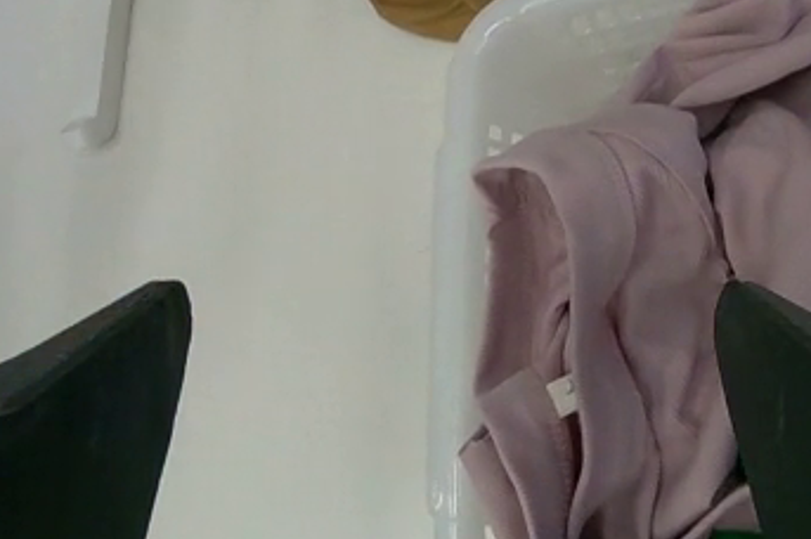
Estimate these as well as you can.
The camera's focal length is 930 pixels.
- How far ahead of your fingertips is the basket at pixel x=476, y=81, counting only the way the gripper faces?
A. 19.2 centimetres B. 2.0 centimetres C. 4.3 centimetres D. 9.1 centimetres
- A.
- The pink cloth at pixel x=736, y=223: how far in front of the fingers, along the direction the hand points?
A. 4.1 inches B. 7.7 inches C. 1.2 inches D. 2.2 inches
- A.
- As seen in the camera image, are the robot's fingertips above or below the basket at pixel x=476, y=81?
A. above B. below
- B.
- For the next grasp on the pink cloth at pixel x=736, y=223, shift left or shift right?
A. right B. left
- A.
